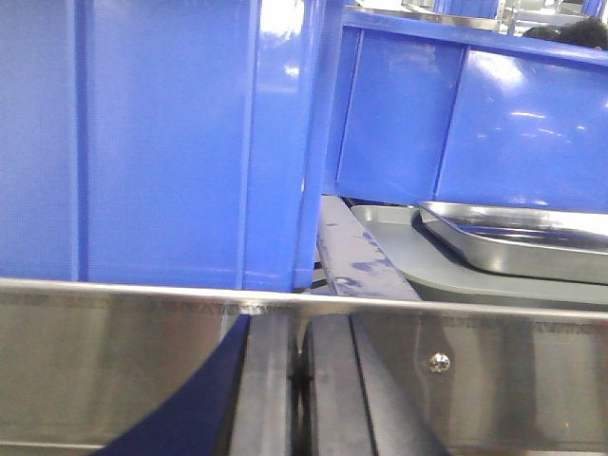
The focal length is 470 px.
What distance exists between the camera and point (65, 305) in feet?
0.668

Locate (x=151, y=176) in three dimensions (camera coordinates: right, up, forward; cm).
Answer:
(-6.2, 1.4, 20.6)

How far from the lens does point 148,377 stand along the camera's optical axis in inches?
8.05

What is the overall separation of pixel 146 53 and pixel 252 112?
0.161 feet

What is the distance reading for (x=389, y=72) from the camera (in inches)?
17.54

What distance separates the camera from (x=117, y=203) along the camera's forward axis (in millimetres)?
218

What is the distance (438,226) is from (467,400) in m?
0.241

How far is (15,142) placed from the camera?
0.715 feet

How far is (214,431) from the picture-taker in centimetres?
6.8

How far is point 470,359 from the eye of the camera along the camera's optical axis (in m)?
0.200

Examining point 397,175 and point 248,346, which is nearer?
point 248,346

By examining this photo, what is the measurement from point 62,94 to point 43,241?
73 mm

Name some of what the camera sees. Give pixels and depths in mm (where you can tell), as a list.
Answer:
- silver tray (513, 237)
- grey tray (408, 256)
- steel band (115, 360)
- blue crate (161, 143): 193 mm

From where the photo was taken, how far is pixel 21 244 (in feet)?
0.754

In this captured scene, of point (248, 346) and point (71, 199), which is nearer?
point (248, 346)

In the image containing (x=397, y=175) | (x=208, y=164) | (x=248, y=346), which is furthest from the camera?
(x=397, y=175)

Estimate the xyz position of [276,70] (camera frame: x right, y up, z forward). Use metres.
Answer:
(-0.008, 0.062, 0.214)

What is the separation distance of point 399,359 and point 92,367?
0.446 feet
